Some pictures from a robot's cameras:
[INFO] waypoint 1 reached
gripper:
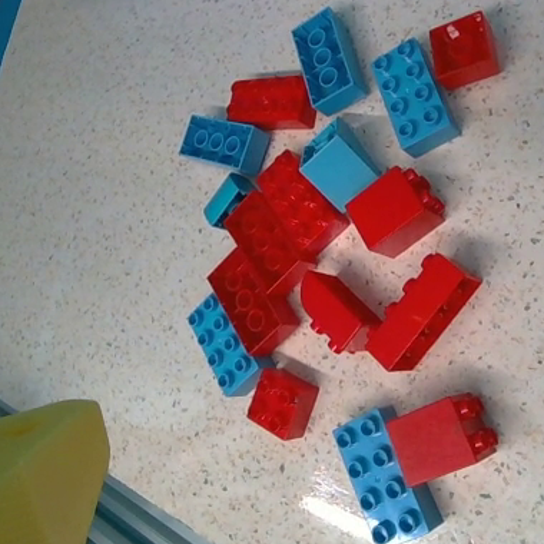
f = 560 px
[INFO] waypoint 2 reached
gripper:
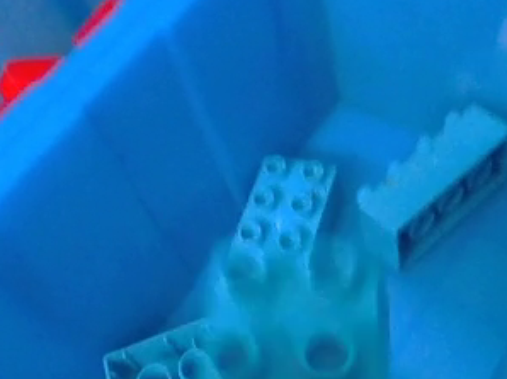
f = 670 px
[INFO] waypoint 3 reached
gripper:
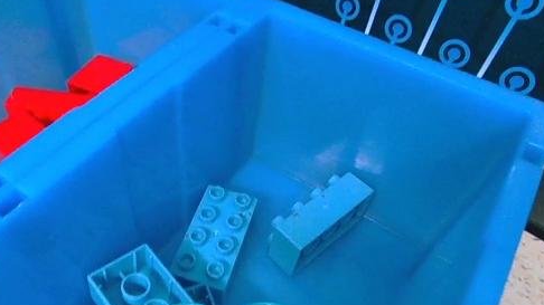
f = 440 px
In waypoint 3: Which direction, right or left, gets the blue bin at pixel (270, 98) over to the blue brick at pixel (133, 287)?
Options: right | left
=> left
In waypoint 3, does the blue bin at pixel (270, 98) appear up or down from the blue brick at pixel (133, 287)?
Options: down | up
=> up
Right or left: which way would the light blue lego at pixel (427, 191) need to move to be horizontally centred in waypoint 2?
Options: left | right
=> left
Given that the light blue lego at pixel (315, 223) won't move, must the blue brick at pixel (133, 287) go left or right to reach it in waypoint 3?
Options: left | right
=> right
